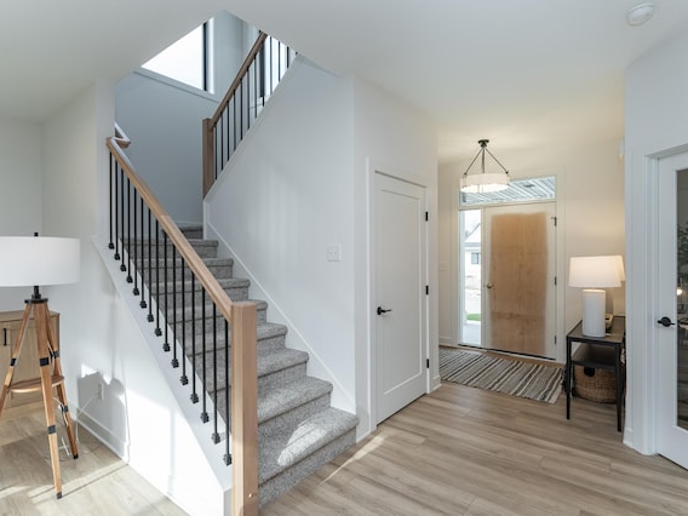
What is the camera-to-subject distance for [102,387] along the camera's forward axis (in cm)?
289

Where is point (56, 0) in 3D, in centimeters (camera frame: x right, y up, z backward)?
(-146, 131, -201)

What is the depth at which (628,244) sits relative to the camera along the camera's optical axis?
2.68 m

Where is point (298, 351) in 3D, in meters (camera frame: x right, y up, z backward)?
(-0.36, -0.75, -3.11)

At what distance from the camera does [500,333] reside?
524cm

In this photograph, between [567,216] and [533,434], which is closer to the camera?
[533,434]

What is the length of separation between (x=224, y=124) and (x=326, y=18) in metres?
2.81

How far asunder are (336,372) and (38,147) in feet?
11.7

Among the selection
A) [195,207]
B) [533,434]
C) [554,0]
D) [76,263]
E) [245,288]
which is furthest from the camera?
[195,207]

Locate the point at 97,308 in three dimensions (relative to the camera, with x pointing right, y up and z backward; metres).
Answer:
(-1.81, -0.37, -2.92)

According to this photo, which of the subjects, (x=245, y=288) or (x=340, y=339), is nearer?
(x=340, y=339)

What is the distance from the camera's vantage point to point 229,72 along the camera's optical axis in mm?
5789

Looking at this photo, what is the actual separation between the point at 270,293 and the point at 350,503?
5.69 ft

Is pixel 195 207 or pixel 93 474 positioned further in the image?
pixel 195 207

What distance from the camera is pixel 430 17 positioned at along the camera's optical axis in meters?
2.15

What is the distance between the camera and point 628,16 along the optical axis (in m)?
2.13

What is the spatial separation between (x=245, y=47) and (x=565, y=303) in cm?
579

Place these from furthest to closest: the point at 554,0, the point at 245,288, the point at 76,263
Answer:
the point at 245,288, the point at 76,263, the point at 554,0

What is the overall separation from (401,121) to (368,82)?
536 millimetres

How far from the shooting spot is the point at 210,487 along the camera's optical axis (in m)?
1.98

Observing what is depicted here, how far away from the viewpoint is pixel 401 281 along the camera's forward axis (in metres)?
3.40

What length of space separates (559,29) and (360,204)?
1607mm

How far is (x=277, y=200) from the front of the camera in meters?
3.32
